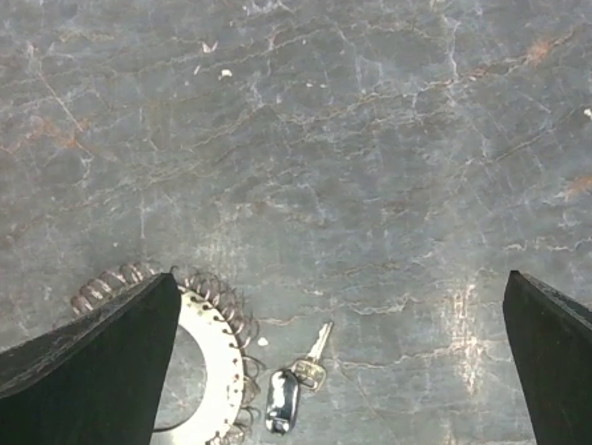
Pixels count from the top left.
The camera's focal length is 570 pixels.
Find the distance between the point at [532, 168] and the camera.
About 39.7 cm
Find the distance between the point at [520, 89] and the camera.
About 40.0 cm
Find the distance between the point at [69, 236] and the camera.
About 46.2 cm
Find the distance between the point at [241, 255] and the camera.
About 43.6 cm
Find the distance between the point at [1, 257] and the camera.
About 47.3 cm
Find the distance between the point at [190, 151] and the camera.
About 44.5 cm
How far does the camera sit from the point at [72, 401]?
About 9.7 cm
